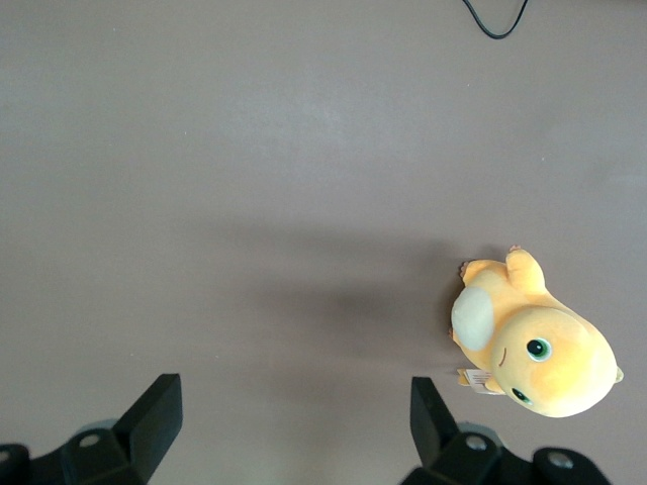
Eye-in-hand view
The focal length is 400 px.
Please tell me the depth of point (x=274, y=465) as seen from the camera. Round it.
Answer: 66 cm
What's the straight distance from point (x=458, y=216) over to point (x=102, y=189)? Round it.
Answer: 50 cm
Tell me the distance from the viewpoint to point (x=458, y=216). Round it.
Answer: 58 cm
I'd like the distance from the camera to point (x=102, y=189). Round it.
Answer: 56 cm
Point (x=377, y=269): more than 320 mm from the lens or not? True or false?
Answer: true
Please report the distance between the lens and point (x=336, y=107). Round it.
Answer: 55 cm
